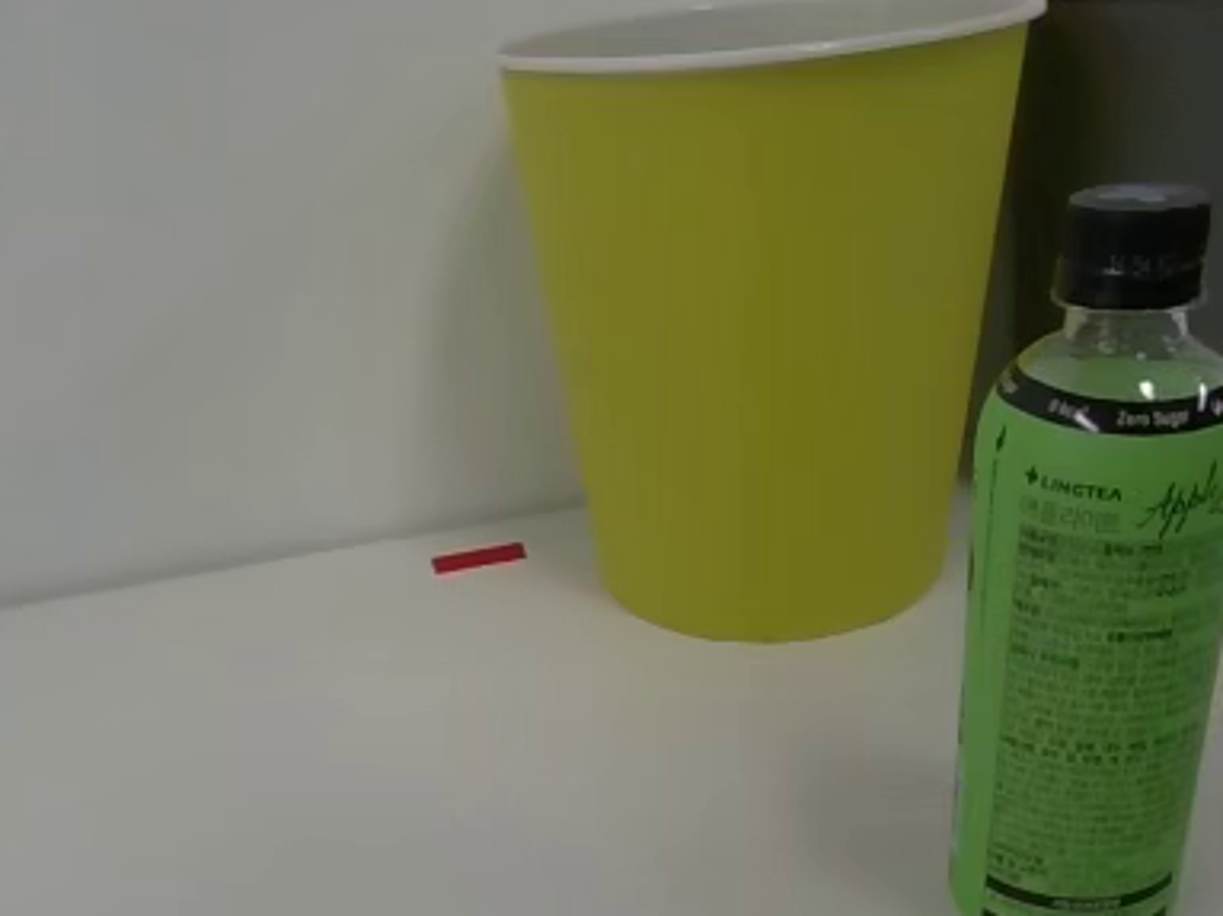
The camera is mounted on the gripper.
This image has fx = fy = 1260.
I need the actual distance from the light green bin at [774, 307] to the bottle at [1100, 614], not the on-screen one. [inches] 7.6 inches
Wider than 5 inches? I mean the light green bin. yes
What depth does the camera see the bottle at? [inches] 11.6 inches
